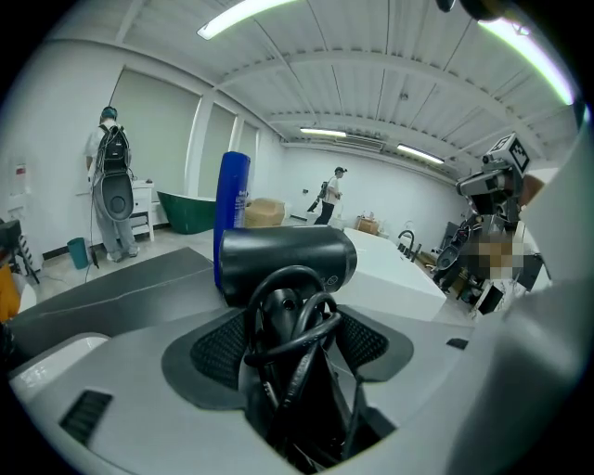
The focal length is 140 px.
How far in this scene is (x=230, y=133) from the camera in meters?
3.046

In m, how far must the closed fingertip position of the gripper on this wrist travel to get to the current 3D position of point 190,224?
2.834

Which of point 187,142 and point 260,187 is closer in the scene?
point 187,142

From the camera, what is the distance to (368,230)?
4.248 m

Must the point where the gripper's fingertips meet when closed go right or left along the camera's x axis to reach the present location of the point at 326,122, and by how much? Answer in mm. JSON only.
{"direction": "right", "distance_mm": 755}

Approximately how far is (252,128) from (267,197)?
8.670ft

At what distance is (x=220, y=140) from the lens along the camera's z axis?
9.382 feet

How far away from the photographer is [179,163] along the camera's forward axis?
220.1 centimetres

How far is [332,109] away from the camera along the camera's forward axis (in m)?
2.759

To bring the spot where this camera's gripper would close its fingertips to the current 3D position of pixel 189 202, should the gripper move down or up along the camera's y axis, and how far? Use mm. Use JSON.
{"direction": "up", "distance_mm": 642}

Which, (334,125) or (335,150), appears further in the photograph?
(335,150)

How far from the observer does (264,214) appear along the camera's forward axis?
2.646 metres

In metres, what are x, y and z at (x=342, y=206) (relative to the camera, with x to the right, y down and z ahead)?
(1.603, -1.173, 4.973)

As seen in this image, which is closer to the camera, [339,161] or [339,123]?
[339,123]

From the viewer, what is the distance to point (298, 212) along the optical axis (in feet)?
19.887

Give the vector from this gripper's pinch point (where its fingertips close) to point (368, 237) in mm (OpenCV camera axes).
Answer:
(1037, -72, 1875)

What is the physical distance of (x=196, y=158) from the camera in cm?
237.6

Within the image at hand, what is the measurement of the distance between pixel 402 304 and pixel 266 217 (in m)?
2.491

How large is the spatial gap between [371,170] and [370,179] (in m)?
0.364

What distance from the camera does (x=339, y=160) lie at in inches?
196.68

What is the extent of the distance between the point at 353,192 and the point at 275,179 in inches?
128.14

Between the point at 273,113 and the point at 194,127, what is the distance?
2444mm

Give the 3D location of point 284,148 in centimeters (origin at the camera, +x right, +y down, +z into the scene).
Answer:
(-60.5, -392.3, 554.3)

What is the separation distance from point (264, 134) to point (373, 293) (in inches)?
212.18

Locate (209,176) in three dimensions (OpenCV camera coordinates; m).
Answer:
(-2.205, -1.530, 2.989)

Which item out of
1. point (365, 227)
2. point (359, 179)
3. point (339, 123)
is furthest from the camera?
point (359, 179)

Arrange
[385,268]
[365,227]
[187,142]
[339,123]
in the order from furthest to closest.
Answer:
[365,227] > [339,123] > [187,142] > [385,268]
